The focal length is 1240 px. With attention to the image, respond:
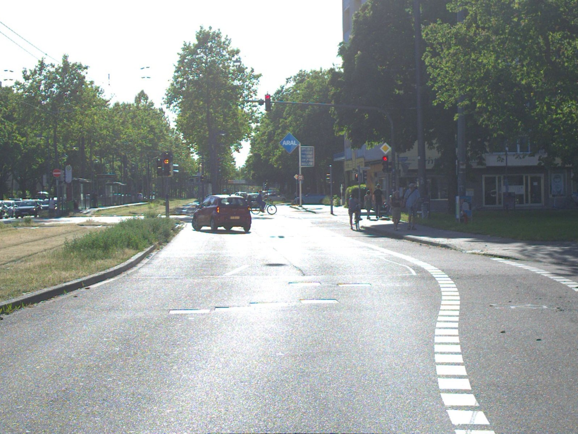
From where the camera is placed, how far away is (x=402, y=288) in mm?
19520

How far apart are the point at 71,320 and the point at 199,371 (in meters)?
4.66

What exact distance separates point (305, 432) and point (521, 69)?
30444 millimetres

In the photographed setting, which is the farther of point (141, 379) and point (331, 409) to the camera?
point (141, 379)

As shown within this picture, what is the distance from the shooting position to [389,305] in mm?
16977

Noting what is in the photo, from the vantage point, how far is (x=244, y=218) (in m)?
50.3

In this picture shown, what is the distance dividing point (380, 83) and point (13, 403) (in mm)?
51923

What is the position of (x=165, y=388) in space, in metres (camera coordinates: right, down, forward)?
(-0.97, 1.35, 9.77)

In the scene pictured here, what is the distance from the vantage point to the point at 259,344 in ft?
41.6

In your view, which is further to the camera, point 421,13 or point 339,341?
point 421,13

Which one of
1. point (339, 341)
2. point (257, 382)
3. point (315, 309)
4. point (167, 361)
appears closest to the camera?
point (257, 382)

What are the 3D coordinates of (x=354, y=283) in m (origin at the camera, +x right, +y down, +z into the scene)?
(1.10, 1.11, 20.70)

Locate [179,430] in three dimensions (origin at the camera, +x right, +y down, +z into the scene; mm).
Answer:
(-713, 1386, 8080)

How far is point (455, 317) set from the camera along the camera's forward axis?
15295mm

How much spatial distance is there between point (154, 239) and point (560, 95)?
36.9ft

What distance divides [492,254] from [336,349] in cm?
1842

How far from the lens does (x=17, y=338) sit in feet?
43.1

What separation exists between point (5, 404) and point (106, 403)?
73cm

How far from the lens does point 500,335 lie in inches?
530

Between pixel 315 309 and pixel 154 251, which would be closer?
pixel 315 309

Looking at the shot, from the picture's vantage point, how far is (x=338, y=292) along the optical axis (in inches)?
742

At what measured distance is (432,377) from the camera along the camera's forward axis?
34.2ft

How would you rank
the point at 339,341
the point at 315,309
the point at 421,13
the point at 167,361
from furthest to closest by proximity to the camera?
the point at 421,13
the point at 315,309
the point at 339,341
the point at 167,361
